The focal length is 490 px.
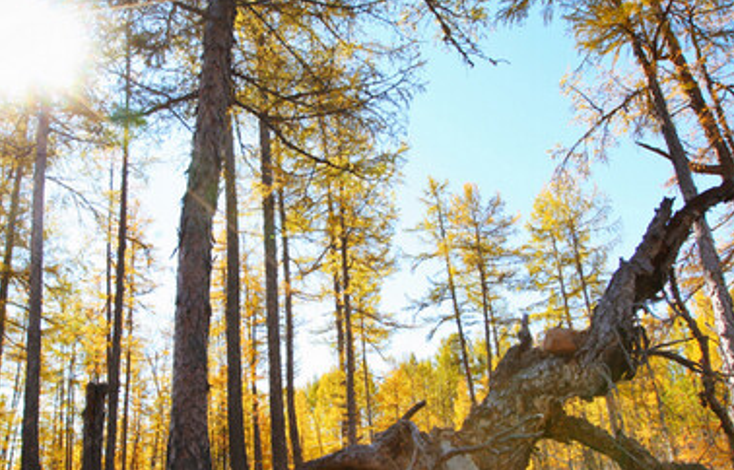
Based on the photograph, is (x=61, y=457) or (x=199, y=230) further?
(x=61, y=457)

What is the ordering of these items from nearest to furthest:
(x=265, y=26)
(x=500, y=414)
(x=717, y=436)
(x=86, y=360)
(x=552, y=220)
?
(x=500, y=414)
(x=265, y=26)
(x=717, y=436)
(x=86, y=360)
(x=552, y=220)

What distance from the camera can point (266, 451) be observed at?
26230 mm

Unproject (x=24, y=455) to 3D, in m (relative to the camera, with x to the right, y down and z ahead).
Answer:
(-6.66, 4.28, 8.72)

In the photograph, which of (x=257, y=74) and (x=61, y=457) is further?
(x=61, y=457)

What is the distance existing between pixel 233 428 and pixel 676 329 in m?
8.71

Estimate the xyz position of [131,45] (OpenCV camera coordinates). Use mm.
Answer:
(-3145, -2456, 6466)

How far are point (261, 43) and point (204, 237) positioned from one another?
3581mm

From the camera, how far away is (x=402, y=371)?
27.0 meters

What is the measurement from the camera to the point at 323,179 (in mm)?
12544

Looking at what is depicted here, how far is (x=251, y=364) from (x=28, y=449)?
9867mm

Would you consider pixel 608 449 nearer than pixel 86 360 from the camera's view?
Yes

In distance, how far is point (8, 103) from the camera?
39.9ft

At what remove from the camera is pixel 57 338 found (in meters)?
13.7

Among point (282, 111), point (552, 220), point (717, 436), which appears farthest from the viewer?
point (552, 220)

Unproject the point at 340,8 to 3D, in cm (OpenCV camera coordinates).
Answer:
(-36, -273, 623)

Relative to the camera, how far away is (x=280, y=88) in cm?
825

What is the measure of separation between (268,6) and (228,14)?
3.02ft

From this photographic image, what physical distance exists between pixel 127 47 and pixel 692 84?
899 centimetres

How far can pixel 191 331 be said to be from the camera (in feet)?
18.0

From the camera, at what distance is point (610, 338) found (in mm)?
3650

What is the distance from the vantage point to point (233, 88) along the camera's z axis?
750 centimetres

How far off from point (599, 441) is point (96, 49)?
8.26m
